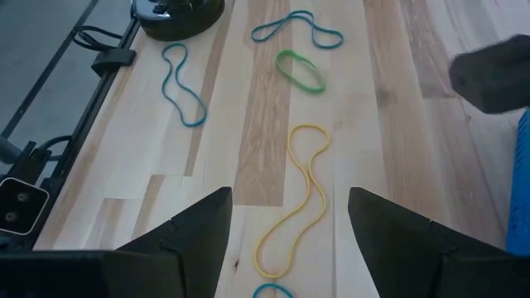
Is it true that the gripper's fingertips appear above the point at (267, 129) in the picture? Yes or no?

no

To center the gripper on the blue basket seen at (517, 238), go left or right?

right

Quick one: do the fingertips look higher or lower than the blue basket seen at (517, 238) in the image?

higher

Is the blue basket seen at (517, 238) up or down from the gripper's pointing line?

down

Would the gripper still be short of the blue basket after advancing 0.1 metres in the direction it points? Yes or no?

no

